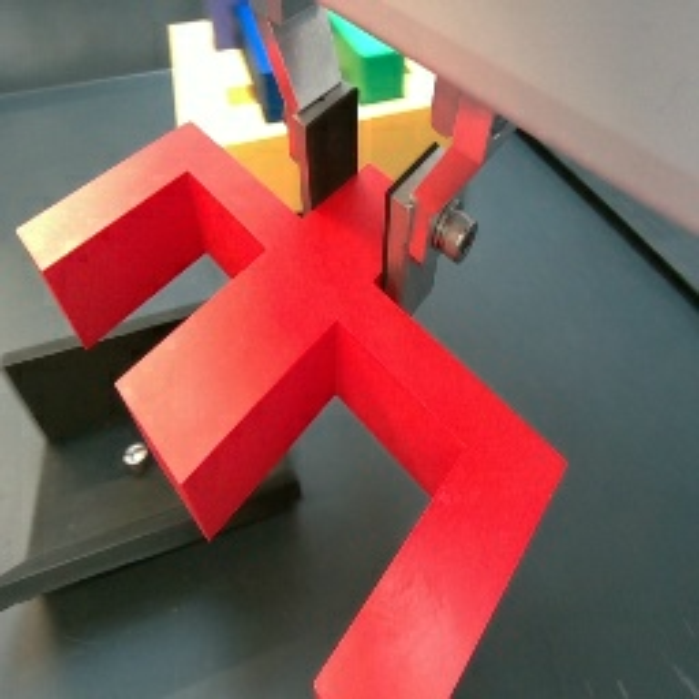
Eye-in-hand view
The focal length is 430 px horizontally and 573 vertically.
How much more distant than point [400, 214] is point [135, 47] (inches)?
15.1 inches
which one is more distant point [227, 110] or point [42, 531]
point [227, 110]
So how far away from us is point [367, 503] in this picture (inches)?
8.1 inches
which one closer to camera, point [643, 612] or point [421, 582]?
point [421, 582]
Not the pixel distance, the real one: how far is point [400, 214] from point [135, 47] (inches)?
20.6 inches
